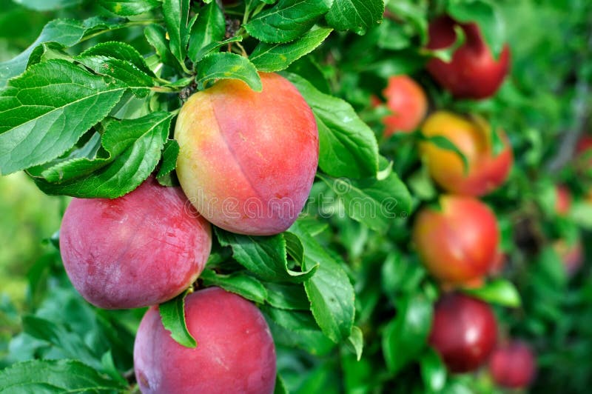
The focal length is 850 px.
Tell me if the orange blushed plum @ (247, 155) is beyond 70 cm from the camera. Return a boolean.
false
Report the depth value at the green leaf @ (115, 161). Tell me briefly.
It's roughly 28.5 cm from the lens.
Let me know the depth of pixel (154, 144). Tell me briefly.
Maybe 28.8 cm.
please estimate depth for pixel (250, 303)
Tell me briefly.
That's 32.5 cm.
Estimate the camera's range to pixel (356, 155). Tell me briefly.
Estimated at 32.1 cm.
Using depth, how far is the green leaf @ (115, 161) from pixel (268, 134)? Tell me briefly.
Best guess: 5.2 cm.
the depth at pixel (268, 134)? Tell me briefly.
Approximately 28.8 cm.
